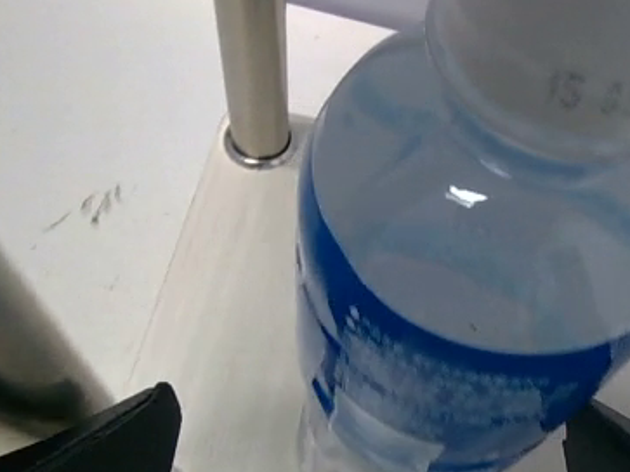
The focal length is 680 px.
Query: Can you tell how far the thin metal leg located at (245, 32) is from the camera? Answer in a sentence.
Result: The thin metal leg located at (245, 32) is at a depth of 235 mm.
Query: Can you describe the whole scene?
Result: A clear plastic bottle with a blue and white label fills much of the right side, close to the camera. Beside it are metal posts and a flat, pale strip against a whitish surface with a few dark scuff marks. Dark gripper tips show at the bottom left and right edges.
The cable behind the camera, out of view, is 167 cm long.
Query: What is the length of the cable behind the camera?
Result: The cable is 167 cm long.
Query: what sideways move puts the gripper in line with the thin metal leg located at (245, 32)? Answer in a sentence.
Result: Lining my fingers up with the thin metal leg located at (245, 32) takes a sideways move of 48 mm to the left.
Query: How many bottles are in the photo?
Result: There is one bottle.
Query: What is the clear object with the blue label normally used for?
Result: Holding a drink
